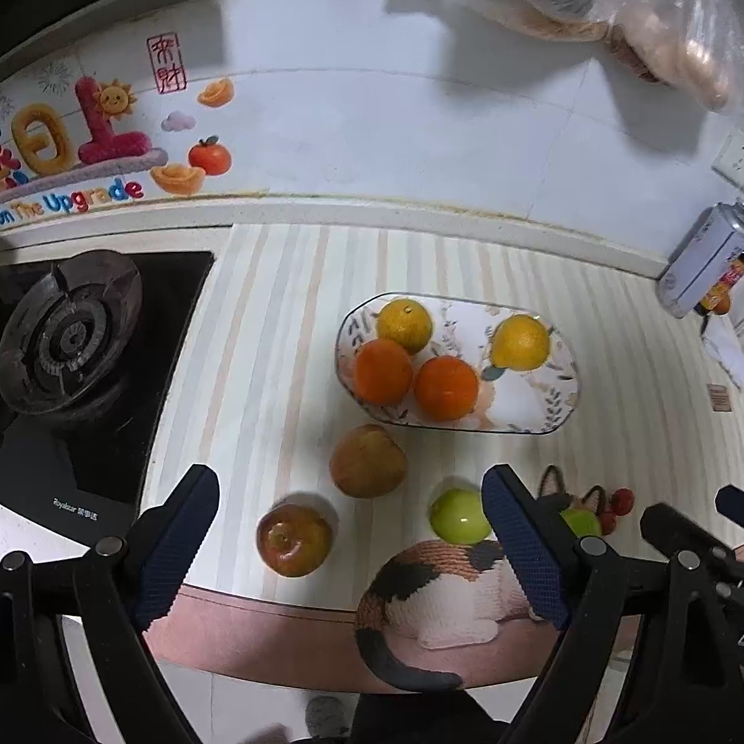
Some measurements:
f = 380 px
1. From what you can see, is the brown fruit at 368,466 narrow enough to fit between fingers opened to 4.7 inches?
Yes.
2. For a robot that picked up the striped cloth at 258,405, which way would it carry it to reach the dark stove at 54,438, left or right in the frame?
Left.
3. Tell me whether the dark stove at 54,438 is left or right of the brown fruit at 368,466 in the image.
Left.
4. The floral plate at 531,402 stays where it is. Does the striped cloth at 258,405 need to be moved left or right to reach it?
Right.
